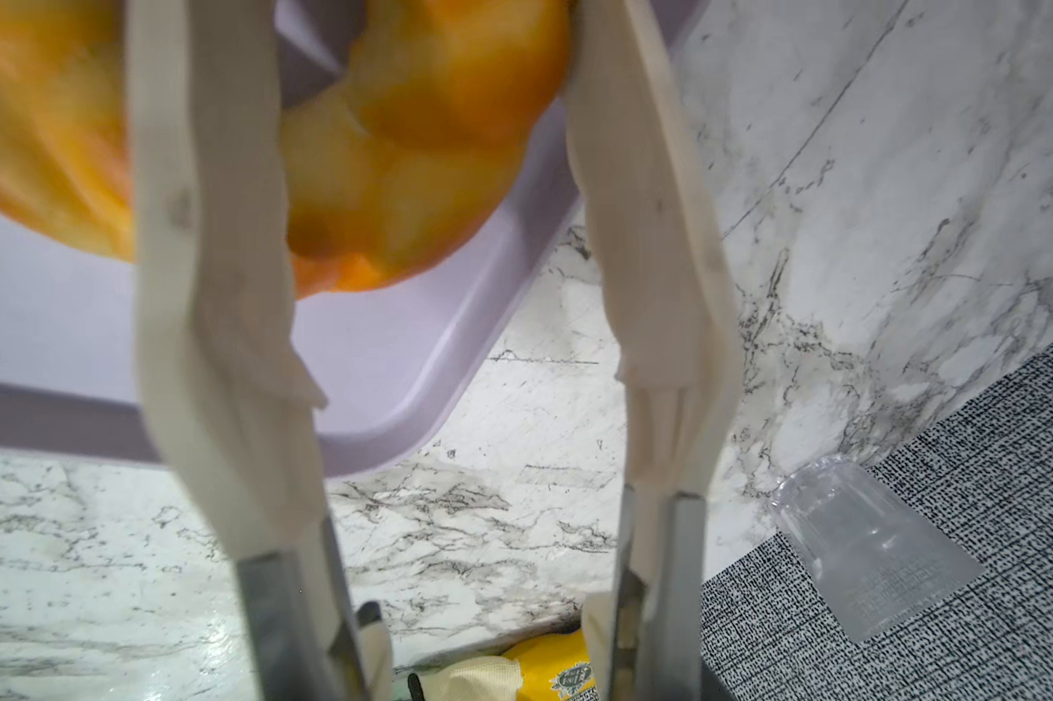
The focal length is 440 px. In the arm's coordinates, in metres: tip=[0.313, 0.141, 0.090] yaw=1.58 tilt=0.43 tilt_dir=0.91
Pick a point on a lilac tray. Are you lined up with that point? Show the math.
Lilac tray: pixel (18, 310)
Spot straight below the gripper: (440, 412)
Gap right in the picture ≈ -0.084 m
Gap up in the picture ≈ 0.048 m
Picture right, in the arm's axes = (cos(yaw), sin(yaw)) = (cos(1.58), sin(1.58)) = (-0.009, 1.000)
Picture up, in the arm's axes = (-sin(yaw), cos(yaw)) = (-1.000, -0.009)
Move = gap right * picture right + gap up * picture up = -0.084 * (-0.009, 1.000) + 0.048 * (-1.000, -0.009) = (-0.047, -0.084) m
Goal = tip + move = (0.313, 0.141) + (-0.047, -0.084) = (0.266, 0.057) m
Distance to move = sqrt((-0.047)^2 + (-0.084)^2) = 0.096 m
Lined up (within 0.02 m)? 0.096 >= 0.02, so no
